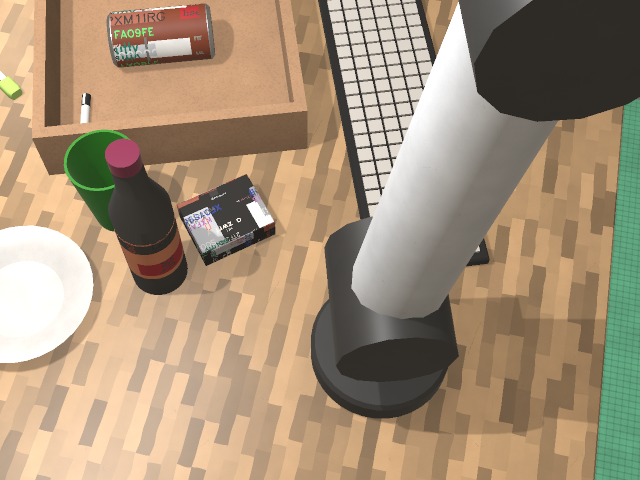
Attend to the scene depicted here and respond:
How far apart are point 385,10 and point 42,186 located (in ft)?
1.55

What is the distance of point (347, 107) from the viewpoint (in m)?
1.08

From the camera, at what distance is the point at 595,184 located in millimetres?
1050

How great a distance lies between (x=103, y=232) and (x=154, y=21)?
259 mm

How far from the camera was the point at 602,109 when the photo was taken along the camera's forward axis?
0.48 m

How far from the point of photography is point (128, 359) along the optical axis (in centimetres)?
94.2

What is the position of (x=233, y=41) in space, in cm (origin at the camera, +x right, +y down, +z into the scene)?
(-10.8, -24.9, 113.8)

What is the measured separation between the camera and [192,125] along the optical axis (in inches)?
39.28

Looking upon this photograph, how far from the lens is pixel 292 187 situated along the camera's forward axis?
1043 mm

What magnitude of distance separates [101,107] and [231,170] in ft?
0.59

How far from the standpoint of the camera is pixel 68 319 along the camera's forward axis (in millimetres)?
948

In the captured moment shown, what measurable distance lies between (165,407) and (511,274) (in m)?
0.40

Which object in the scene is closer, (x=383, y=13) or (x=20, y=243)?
(x=20, y=243)

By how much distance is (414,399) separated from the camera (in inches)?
35.07

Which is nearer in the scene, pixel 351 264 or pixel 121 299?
pixel 351 264

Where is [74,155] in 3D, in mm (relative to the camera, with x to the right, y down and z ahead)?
(-256, -88, 946)
